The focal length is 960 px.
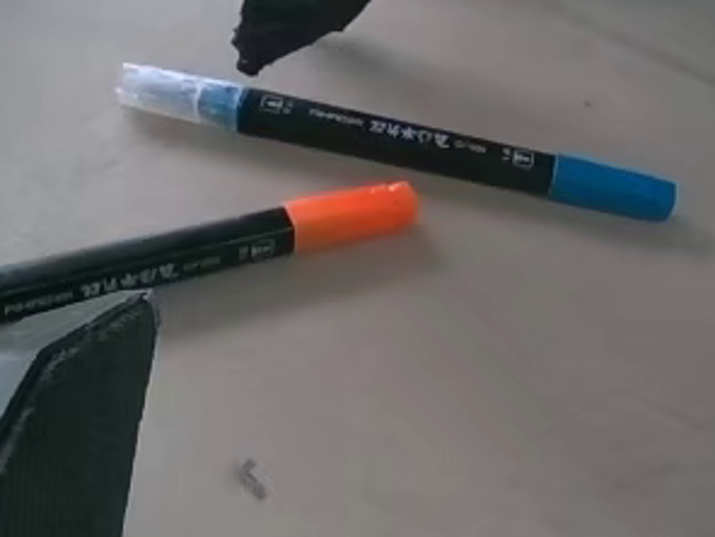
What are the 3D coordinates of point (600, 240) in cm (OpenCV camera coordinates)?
(5.9, -0.7, 23.1)

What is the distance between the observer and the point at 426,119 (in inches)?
10.01

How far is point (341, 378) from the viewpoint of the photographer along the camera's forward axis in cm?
19.4

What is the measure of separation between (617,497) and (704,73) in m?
0.158

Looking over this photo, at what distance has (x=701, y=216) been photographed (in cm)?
24.2

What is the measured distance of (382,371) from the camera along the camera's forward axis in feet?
0.645

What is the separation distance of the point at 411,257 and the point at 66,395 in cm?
14.7

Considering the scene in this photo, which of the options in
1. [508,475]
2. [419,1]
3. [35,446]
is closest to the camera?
[35,446]

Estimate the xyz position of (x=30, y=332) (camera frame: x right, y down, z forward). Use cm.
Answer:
(-2.9, 0.6, 8.5)

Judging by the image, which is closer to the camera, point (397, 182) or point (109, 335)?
point (109, 335)

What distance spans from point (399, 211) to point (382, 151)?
0.023 meters

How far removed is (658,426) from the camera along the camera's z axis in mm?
195

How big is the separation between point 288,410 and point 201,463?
2.0 cm

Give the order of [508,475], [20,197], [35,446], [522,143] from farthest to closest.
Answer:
[522,143] > [20,197] > [508,475] > [35,446]

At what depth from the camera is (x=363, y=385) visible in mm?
194

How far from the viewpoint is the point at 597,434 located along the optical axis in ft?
0.630

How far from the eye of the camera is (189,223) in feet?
0.716

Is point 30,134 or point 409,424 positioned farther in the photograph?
point 30,134

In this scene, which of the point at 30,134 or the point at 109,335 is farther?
the point at 30,134

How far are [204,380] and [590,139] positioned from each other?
0.423ft

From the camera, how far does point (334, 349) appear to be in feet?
0.654

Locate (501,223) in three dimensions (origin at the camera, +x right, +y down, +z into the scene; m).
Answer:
(0.035, -0.011, 0.231)

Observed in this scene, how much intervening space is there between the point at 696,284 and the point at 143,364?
0.164 meters
